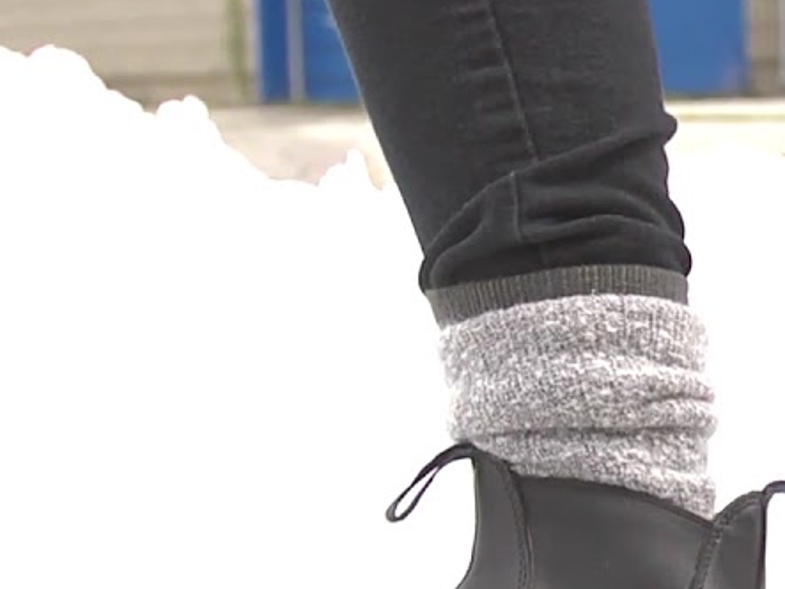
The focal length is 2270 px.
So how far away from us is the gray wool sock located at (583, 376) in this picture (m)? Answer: 0.806
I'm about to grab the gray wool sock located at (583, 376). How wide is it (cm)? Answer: 8.2
